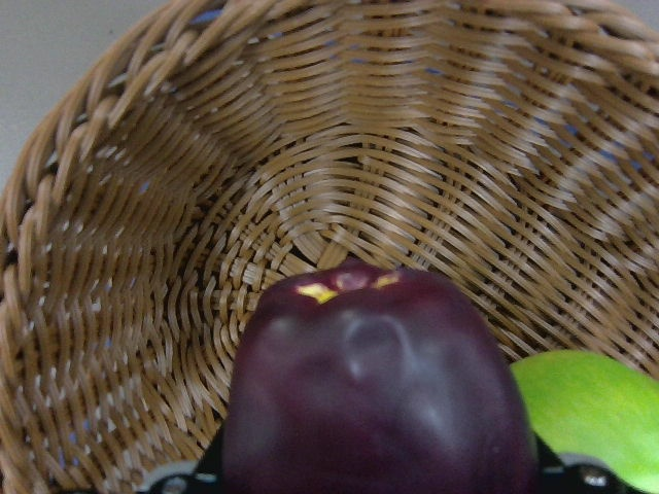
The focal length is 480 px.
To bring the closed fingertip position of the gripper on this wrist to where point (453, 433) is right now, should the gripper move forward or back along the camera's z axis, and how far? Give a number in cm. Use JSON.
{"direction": "back", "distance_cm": 4.9}

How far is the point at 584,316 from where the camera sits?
0.200 meters

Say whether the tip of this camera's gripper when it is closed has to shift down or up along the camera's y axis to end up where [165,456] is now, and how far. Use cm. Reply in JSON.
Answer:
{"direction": "down", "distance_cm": 2.2}

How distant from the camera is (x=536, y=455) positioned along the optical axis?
0.414ft

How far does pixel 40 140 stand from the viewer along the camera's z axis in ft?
0.403

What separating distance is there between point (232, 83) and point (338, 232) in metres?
0.072

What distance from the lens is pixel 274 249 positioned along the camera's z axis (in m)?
0.192

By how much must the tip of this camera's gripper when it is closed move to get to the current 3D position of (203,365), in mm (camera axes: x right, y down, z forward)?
(-63, -10, 33)

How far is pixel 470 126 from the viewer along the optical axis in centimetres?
18.0

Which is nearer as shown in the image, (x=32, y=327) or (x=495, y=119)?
(x=32, y=327)

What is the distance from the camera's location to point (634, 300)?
0.204 metres

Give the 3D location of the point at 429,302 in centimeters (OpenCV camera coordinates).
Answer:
(2.6, 1.4, 12.5)

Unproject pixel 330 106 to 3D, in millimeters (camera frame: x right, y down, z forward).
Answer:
(-1, -51, 173)

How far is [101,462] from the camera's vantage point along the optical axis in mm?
159

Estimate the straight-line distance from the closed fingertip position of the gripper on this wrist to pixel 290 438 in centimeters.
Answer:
5.2

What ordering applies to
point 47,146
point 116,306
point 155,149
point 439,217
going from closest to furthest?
point 47,146, point 155,149, point 116,306, point 439,217

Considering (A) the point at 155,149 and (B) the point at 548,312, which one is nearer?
(A) the point at 155,149

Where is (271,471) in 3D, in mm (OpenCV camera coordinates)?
(-14, 54, 114)

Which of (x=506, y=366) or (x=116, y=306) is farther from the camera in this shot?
(x=116, y=306)

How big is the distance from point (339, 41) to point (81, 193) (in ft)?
0.286

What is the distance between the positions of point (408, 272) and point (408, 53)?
7.1cm

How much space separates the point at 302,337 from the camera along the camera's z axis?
0.119 metres

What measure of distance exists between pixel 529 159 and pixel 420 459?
0.123 meters

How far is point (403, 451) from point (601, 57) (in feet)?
0.406

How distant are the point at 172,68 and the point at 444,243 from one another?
0.121 meters

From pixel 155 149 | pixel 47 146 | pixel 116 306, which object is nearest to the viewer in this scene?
pixel 47 146

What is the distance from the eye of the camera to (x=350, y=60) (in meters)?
0.154
